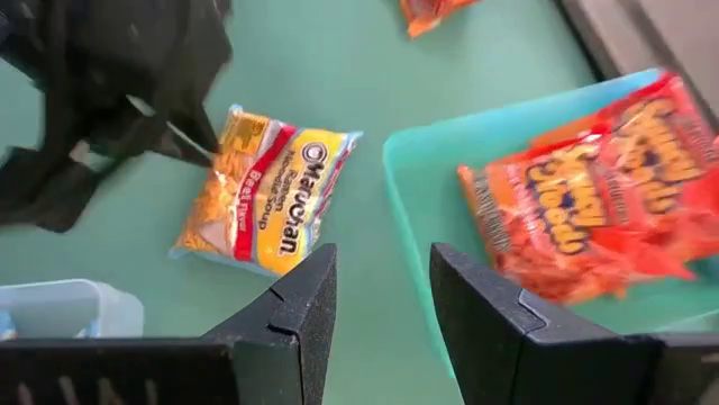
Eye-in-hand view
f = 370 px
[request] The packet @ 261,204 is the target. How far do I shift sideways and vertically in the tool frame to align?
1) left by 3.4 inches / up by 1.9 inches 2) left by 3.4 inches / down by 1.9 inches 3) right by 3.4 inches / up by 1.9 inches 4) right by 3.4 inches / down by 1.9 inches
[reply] 2
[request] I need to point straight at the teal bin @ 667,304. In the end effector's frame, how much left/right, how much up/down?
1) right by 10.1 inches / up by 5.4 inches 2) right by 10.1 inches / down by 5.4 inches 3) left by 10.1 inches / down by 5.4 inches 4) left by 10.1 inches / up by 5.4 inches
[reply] 2
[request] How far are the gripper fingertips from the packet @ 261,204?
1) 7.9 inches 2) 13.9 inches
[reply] 1
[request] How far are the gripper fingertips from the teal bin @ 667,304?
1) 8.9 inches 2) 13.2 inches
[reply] 2
